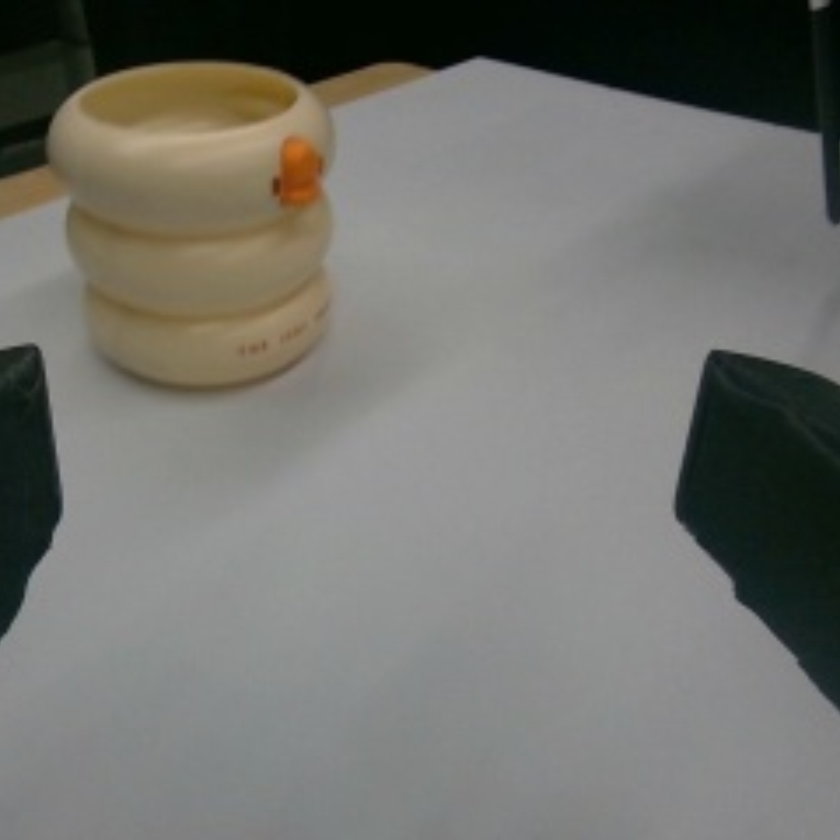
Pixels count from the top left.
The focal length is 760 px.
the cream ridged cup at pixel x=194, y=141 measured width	3.7 inches
